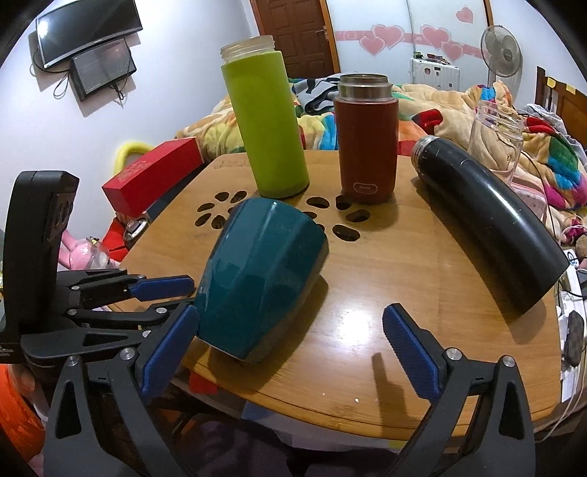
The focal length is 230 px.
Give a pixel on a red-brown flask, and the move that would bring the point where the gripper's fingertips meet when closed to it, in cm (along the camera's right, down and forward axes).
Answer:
[367, 143], offset (6.9, -12.5, 4.9)

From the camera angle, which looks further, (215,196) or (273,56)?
(215,196)

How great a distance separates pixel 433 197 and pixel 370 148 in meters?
0.104

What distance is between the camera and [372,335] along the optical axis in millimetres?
140

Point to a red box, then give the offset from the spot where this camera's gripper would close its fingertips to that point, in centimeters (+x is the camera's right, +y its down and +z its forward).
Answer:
(154,176), offset (-34.0, -20.7, 35.7)

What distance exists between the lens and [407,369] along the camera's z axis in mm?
79

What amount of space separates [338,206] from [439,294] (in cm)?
13.9

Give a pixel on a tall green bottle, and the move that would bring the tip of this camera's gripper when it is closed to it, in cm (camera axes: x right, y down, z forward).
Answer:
(266,128), offset (-2.2, -14.8, 7.2)

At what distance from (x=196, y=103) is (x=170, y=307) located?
1.907 metres

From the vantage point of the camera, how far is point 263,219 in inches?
4.94

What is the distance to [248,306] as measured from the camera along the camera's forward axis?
118 millimetres

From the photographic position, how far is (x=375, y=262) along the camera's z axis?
0.589 feet

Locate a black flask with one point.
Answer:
[487,219]

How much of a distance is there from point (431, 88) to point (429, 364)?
4.223ft

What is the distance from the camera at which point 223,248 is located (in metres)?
0.128

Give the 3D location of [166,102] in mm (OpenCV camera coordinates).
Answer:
(-865, -997, 1209)

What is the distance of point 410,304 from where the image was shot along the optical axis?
0.484 feet

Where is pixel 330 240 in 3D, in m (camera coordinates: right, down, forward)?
(0.038, -0.002, 0.205)

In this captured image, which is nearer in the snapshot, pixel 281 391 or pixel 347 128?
pixel 281 391

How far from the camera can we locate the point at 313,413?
11.2cm

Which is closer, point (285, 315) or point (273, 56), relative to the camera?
point (285, 315)
